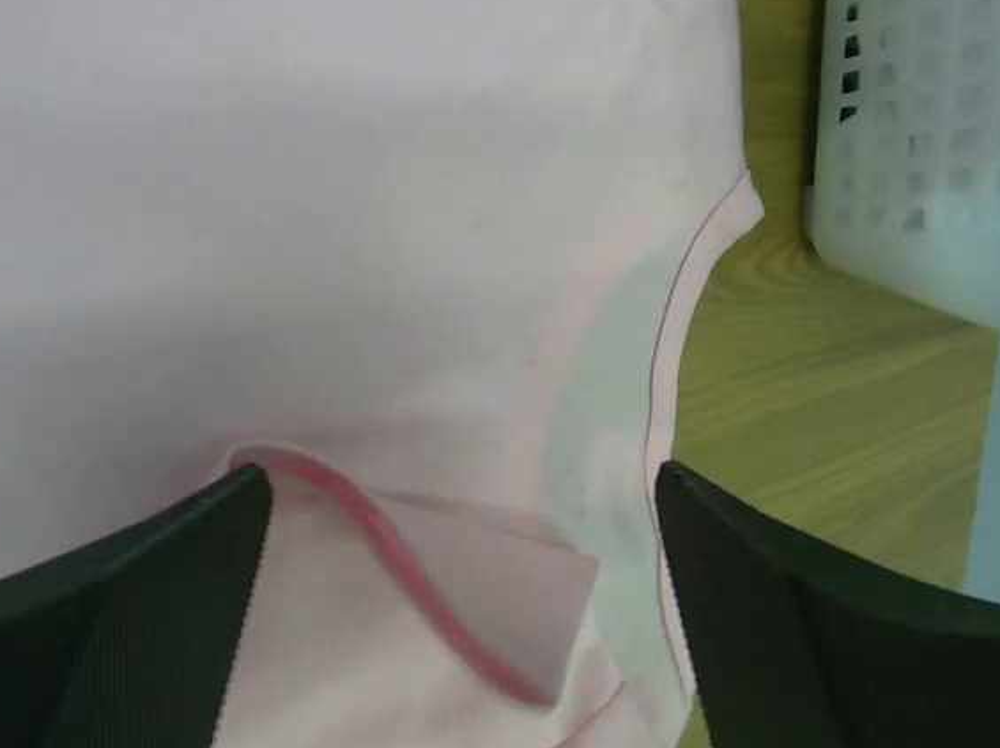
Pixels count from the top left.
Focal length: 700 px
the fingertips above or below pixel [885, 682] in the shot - above
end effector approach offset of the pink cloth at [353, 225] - 5 centimetres
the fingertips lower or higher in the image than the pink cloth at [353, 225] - lower
